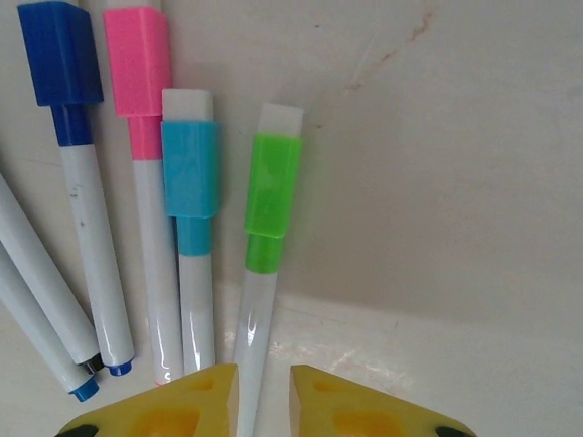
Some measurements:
Left of the end effector or right of it, where's the blue cap near (59, 50)? Answer: left
As the gripper's camera sees it, which way, up or down, to aim at the blue cap near (59, 50)? Answer: up
How far to the left or right of where the gripper is pointing is the green-capped pen near (253, 341) (millimeters)? A rough figure will do. Leave out the unit. Count right as positive. Answer: -3
how far till the fingertips are even with the green-capped pen near (253, 341)
I need it in millimeters. A rough figure will do. Leave out the unit. Answer: 18
Project the fingertip-to-blue cap near (59, 50) vector onto the approach axis: how long is it (millimeters)? A rough figure will do. Leave out the unit. Answer: 36
